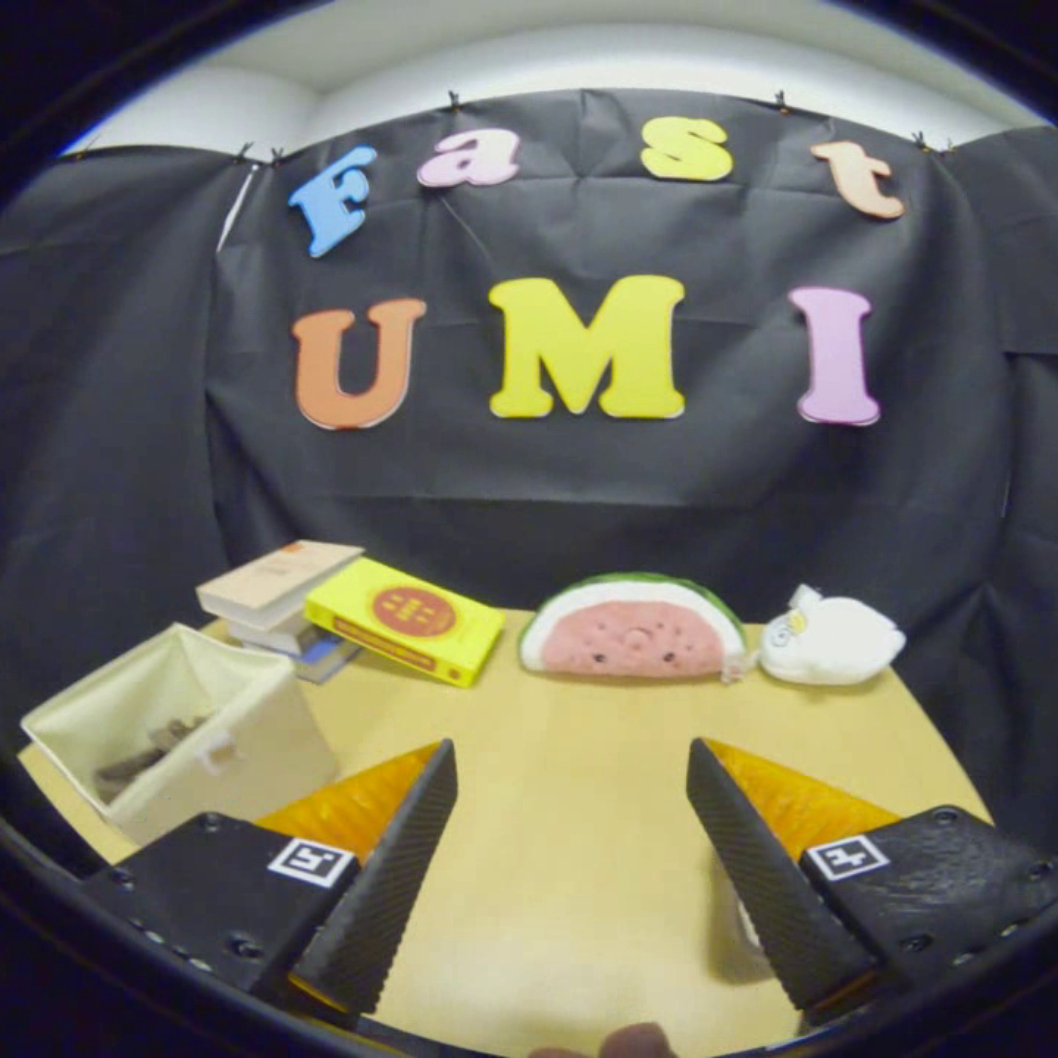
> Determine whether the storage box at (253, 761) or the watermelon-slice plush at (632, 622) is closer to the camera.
the storage box
